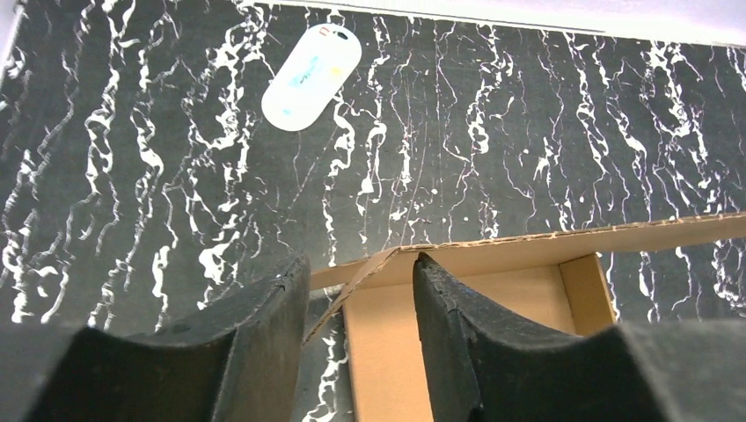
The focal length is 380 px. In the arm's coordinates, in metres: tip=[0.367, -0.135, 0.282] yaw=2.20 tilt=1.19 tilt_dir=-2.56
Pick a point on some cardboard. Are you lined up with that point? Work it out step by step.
Cardboard: at (552, 281)
Going straight down, the gripper lands at: (330, 308)
Error right in the picture ≈ 0.254 m
Error up in the picture ≈ 0.033 m
Picture right, in the arm's axes = (cos(yaw), sin(yaw)) = (cos(2.20), sin(2.20)) = (-0.589, 0.808)
Picture up, in the arm's axes = (-sin(yaw), cos(yaw)) = (-0.808, -0.589)
Move = error right × picture right + error up × picture up = 0.254 × (-0.589, 0.808) + 0.033 × (-0.808, -0.589) = (-0.176, 0.186) m
Target = tip + move = (0.367, -0.135) + (-0.176, 0.186) = (0.191, 0.051) m
Length of the move = √((-0.176)² + 0.186²) = 0.256 m
Lined up (within 0.02 m)? 0.256 ≥ 0.02, so no
